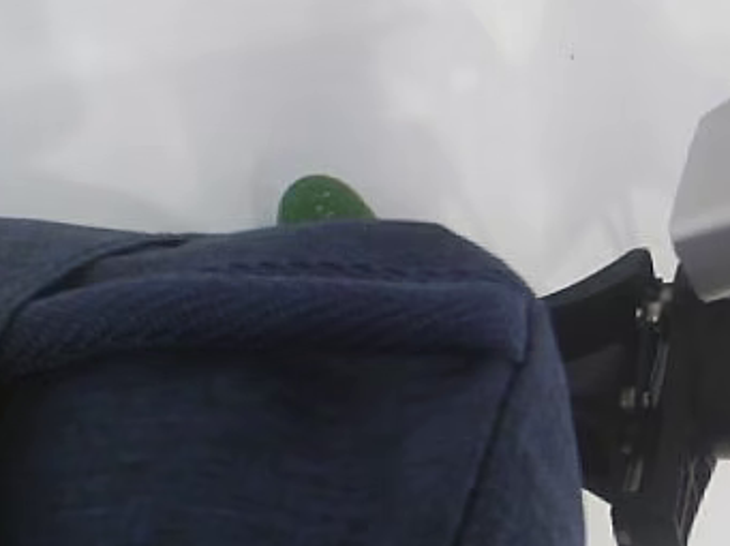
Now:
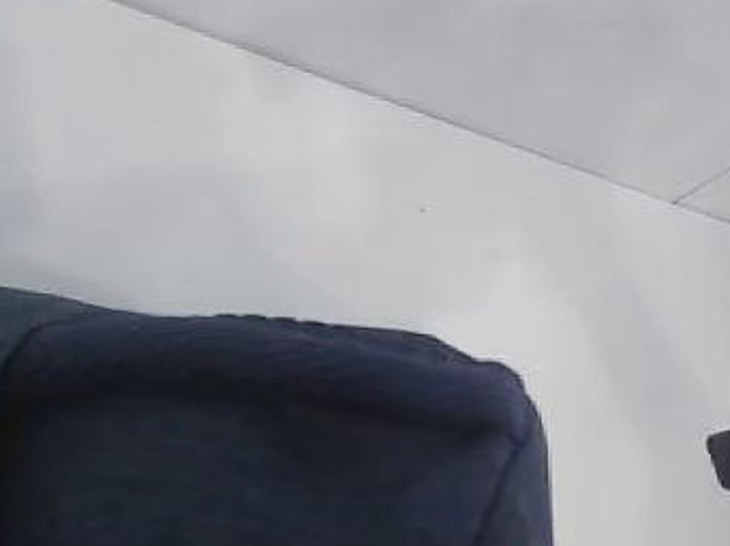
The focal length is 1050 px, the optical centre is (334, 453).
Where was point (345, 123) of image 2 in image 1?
out of view
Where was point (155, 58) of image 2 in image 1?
out of view
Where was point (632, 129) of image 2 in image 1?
out of view
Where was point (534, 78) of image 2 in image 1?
out of view
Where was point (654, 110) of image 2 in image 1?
out of view
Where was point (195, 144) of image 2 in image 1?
out of view
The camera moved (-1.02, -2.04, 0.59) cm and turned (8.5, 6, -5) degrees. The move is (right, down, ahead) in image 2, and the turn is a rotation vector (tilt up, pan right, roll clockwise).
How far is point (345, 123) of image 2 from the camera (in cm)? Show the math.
Match in image 1: out of view, so can't triangulate
Depth by eye ~ 44.6 cm
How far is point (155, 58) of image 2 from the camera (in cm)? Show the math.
Match in image 1: out of view, so can't triangulate
Depth by eye ~ 40.2 cm
